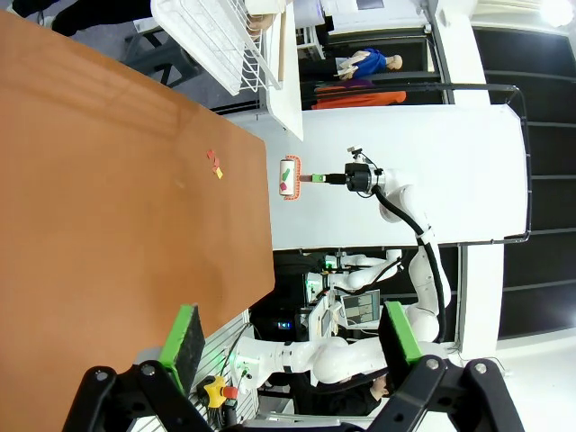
The spot at pixel <320, 141> is at a depth of 1.96 m.
For the spot at pixel <102, 193> versus the spot at pixel <322, 193>, the deeper object is the spot at pixel <322, 193>.
From the viewpoint of this photo, the spot at pixel <427, 15> is 3.03 m away.
